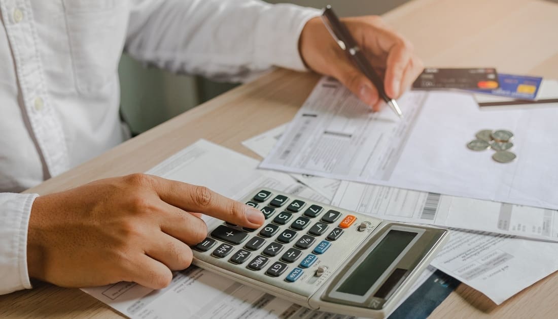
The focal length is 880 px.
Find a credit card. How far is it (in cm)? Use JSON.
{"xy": [457, 78], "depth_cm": 87.2}
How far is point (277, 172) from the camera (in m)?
0.754
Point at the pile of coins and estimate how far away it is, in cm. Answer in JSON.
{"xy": [494, 144], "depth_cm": 77.0}
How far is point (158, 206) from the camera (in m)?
0.668
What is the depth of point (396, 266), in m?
0.633
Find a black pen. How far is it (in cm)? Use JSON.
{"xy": [356, 54], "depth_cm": 85.7}
